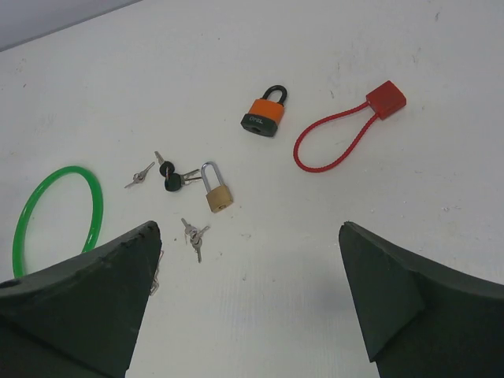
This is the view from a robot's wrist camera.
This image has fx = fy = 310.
<question>In which direction, leftward or rightward from the camera, would a sideways sweep of the orange padlock seen at [261, 121] bring it into contact with the small key seen at [167, 168]?</question>
<answer>leftward</answer>
<question>If the image were rotated 90 degrees clockwise, would the small key seen at [167, 168] be below or above the orange padlock seen at [261, 121]?</question>
<answer>above</answer>
